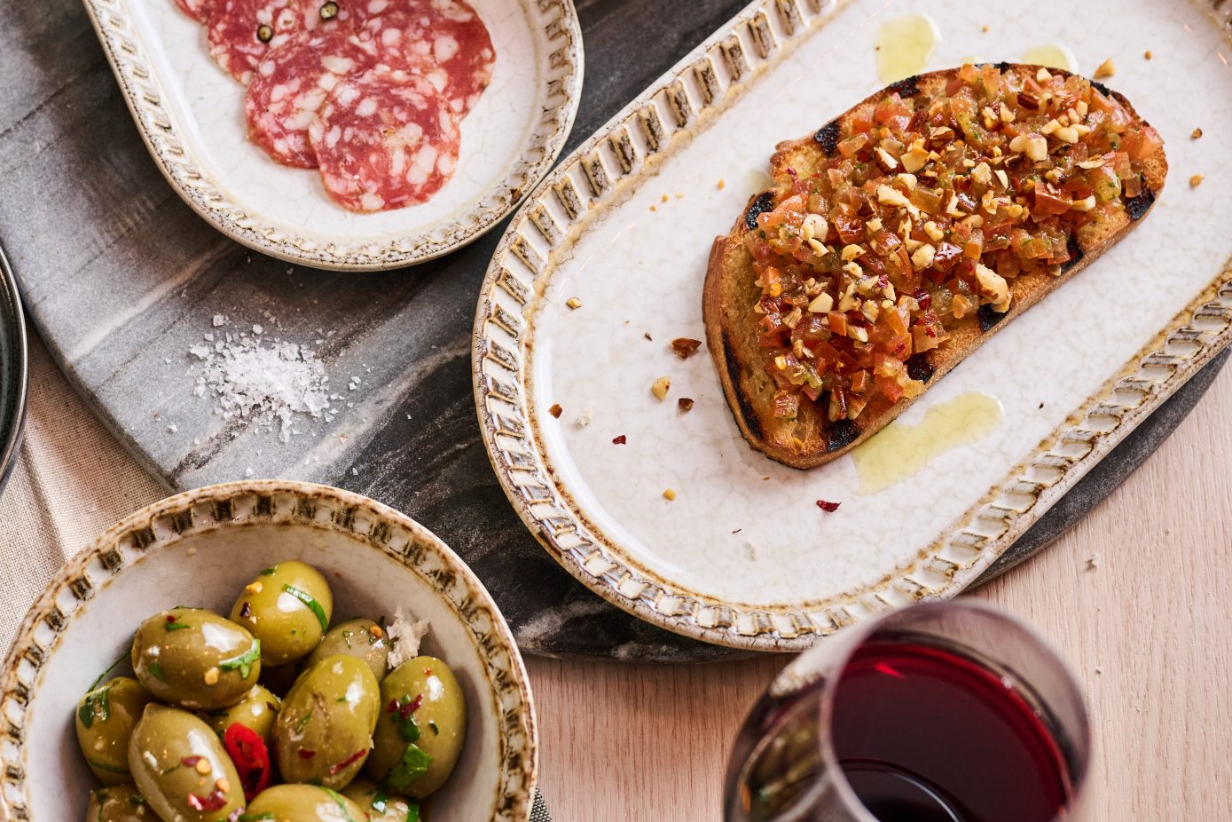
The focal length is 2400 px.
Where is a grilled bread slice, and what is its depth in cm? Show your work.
Position in the image: (915, 246)
Edges: (724, 386), (1119, 96)
Apparent span = √((1119 - 724)² + (386 - 96)²) = 490 px
Actual span ≈ 15.8 cm
Depth = focal length × actual span / apparent span = 2400 × 15.8 / 490 = 77.4 cm
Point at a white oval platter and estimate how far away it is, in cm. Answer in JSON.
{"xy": [1039, 370], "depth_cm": 78.3}
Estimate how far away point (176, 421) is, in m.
0.780
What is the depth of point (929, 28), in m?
0.822
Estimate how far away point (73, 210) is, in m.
0.804
